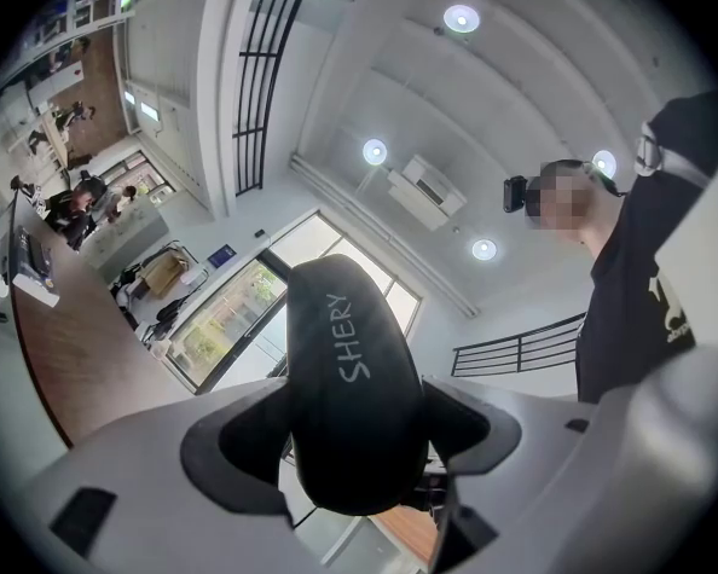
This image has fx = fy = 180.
Along the camera's viewing axis, the spot at (510, 317) is 3.34 m out.
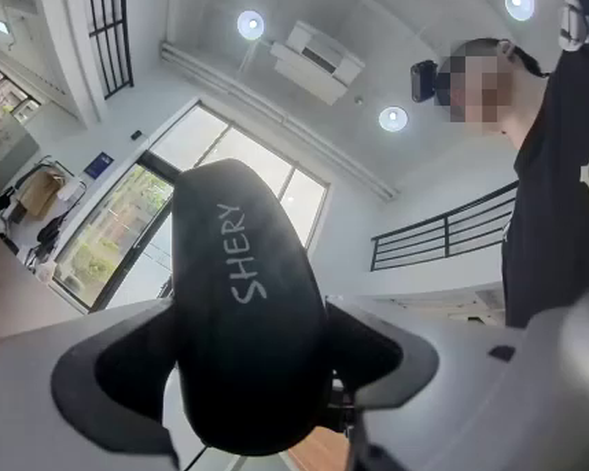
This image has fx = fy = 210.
Along the camera's viewing axis, the spot at (323, 284) is 3.70 m out.
